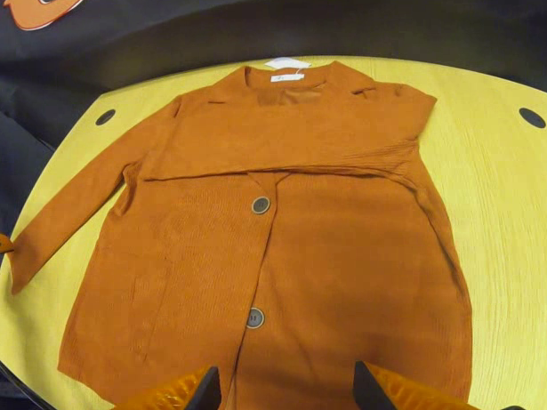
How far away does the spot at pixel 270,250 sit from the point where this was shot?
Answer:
285 millimetres
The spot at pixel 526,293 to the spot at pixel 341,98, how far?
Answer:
379 millimetres
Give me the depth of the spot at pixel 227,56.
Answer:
515 millimetres
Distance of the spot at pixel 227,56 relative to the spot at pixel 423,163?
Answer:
448 millimetres
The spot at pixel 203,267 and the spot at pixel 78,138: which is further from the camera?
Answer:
the spot at pixel 78,138
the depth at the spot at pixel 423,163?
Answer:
321 millimetres
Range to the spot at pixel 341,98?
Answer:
394 millimetres
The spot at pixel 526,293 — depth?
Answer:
202 millimetres
